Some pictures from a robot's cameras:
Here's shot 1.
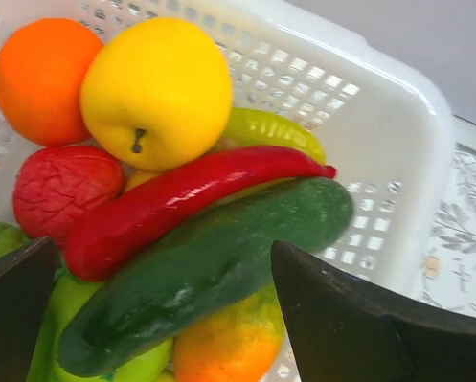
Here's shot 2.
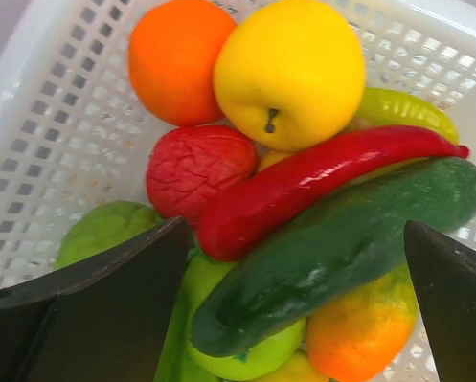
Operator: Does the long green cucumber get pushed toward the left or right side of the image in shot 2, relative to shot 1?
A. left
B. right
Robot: B
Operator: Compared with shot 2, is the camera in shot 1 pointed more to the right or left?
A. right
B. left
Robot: A
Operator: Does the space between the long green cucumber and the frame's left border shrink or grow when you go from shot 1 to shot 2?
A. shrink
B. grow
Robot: B
